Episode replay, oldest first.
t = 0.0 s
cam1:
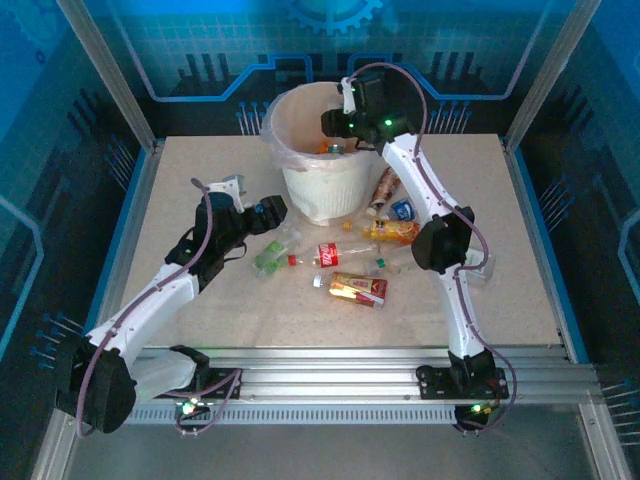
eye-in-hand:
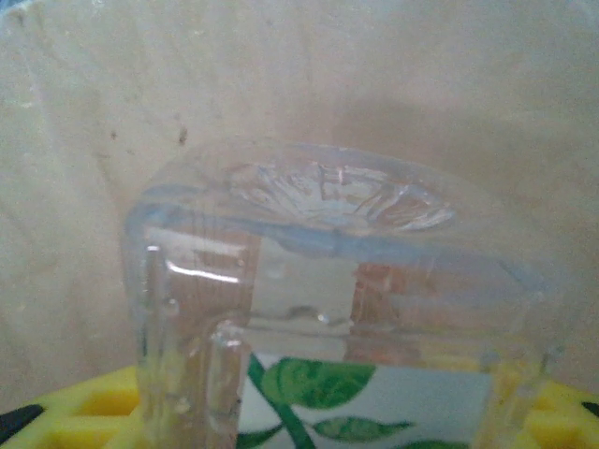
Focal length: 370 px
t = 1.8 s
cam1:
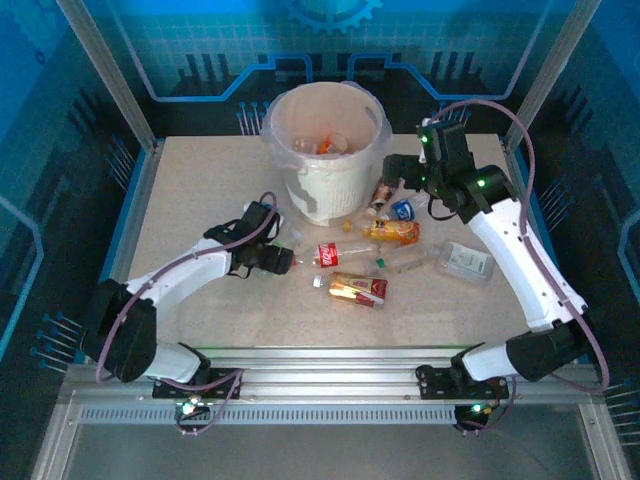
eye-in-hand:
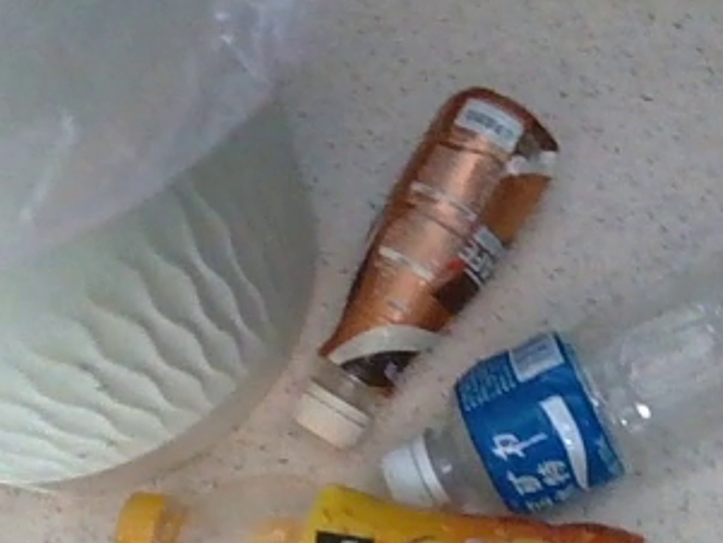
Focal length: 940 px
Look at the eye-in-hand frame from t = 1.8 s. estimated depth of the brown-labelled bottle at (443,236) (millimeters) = 394
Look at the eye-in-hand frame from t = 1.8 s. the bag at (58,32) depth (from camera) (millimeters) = 163
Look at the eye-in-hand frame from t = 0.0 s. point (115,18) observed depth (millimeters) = 97
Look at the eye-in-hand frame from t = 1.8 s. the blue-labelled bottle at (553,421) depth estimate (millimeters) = 350
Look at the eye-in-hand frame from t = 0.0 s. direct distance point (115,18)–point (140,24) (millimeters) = 6
